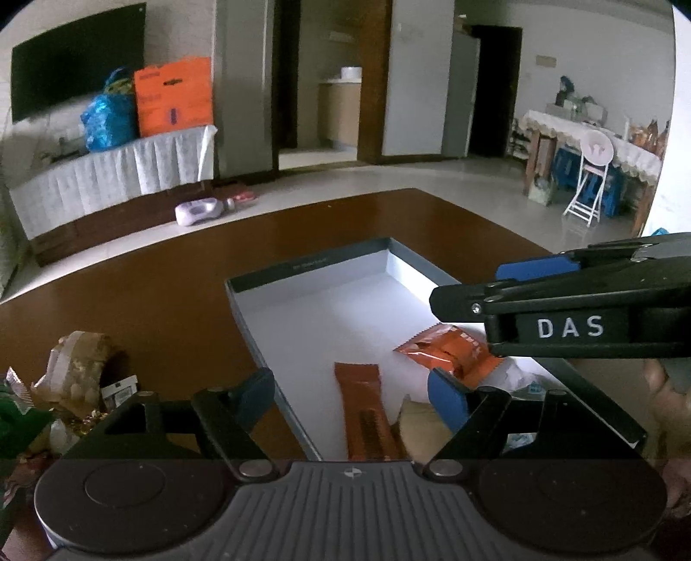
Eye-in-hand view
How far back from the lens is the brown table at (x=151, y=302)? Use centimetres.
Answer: around 27.8 cm
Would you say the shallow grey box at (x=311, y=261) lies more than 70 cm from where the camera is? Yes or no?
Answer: no
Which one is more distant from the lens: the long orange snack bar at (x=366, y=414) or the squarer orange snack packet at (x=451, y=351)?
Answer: the squarer orange snack packet
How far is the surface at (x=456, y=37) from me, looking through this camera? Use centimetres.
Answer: around 236.9 cm
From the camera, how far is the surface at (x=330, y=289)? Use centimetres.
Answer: around 30.0 cm
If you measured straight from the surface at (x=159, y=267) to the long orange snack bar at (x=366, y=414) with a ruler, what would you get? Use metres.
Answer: around 0.297 m
